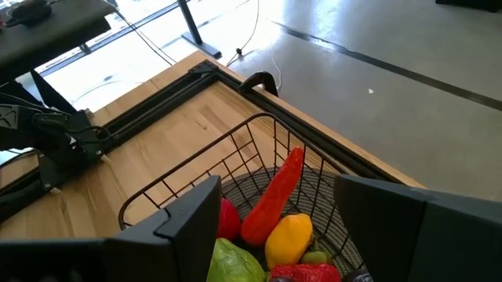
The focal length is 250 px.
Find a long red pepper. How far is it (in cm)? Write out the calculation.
Pixel: (260, 222)
Edge pixels: (247, 243), (302, 158)
Size in the image = √((302 - 247)² + (243 - 158)²) = 101 px
True size ≈ 13.3 cm
Depth = focal length · true size / size in the image = 250 · 13.3 / 101 = 32.9 cm
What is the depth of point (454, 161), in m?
1.327
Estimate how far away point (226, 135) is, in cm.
33.3
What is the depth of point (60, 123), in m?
0.461
